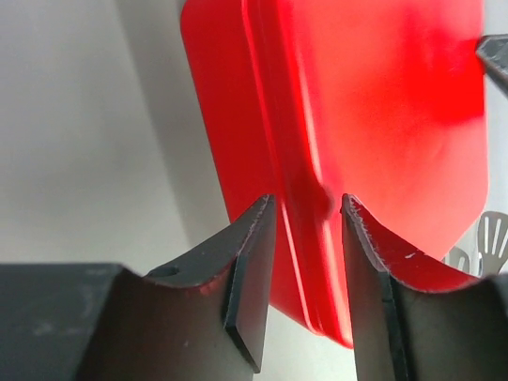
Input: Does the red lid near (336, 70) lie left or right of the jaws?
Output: The red lid near (336, 70)? right.
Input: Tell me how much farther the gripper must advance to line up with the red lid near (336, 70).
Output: Still 39 millimeters.
